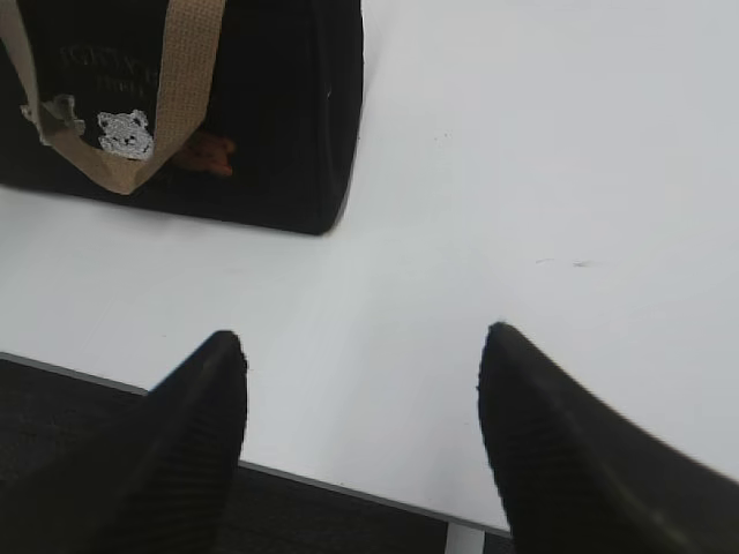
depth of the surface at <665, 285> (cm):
38.4
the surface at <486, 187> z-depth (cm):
42.2
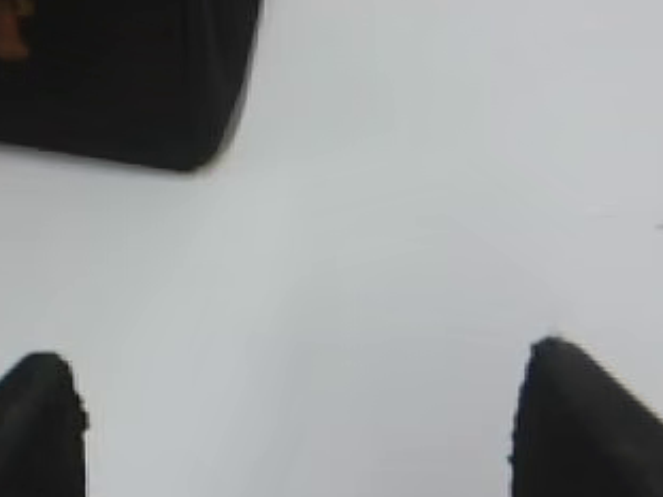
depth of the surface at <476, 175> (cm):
39.9
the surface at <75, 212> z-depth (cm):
37.8
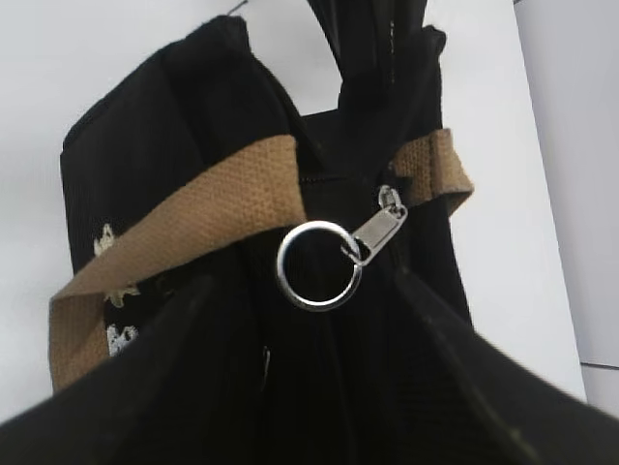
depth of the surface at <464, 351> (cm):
8.3
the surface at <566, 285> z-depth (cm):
47.4
